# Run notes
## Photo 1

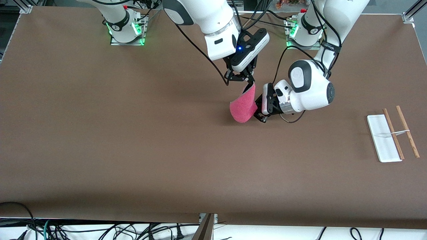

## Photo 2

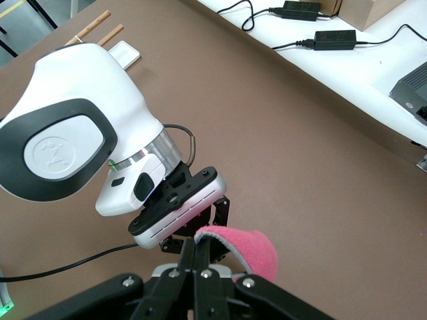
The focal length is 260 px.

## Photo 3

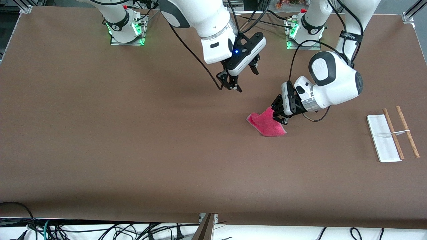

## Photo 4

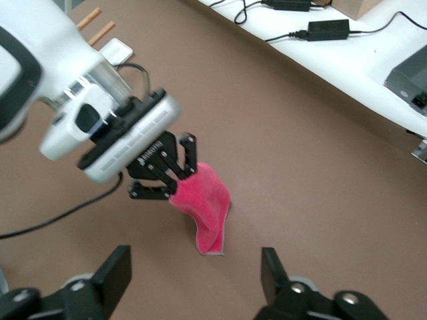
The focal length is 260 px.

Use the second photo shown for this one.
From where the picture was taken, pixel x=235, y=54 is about 79 cm away.
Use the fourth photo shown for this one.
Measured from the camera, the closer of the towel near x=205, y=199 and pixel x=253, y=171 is the towel near x=205, y=199.
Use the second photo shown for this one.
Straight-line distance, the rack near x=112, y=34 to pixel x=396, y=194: 90 cm.
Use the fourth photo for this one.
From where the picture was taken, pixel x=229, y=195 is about 57 cm away.
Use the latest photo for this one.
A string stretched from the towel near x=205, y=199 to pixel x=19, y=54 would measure 31 cm.
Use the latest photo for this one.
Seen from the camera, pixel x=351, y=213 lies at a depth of 55 cm.
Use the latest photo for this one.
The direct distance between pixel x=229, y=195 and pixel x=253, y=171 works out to 10 cm.
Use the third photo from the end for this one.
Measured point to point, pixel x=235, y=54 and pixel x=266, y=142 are 32 cm apart.
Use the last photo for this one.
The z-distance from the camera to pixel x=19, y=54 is 25 cm.
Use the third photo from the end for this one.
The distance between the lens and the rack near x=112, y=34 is 81 cm.
